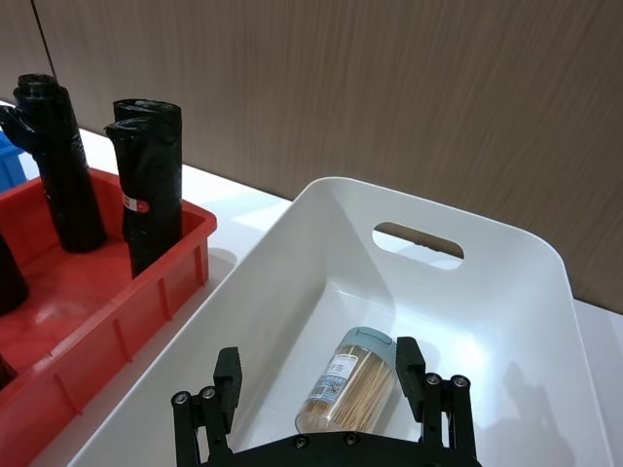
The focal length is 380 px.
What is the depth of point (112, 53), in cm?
48.5
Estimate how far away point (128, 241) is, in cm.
31.7
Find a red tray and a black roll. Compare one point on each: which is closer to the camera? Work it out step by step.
Red tray: pixel (85, 352), depth ~ 24.1 cm
Black roll: pixel (42, 126), depth ~ 29.9 cm
Comparison: 24.1 < 29.9
Answer: red tray
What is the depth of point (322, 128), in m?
0.422
